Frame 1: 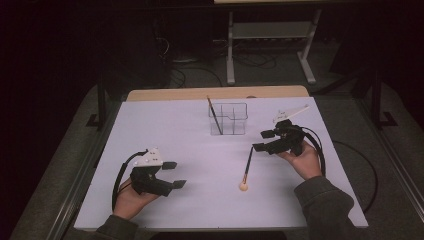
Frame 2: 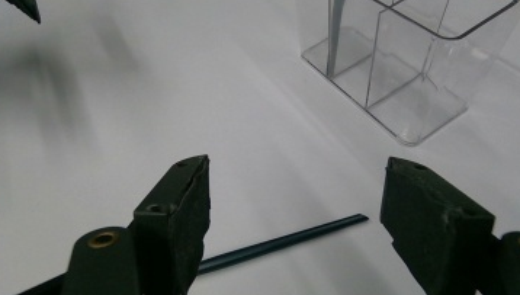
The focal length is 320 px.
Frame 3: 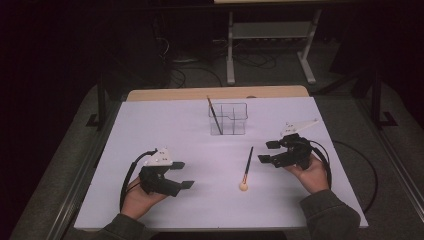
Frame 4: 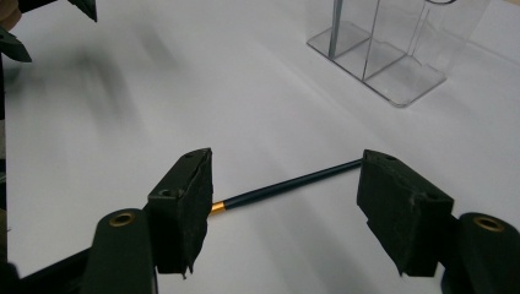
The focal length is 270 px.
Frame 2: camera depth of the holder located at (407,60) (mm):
166
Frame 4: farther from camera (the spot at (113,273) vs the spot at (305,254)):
spot at (305,254)
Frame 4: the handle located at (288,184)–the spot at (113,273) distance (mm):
148
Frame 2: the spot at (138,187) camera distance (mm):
232
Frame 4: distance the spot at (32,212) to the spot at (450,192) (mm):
320
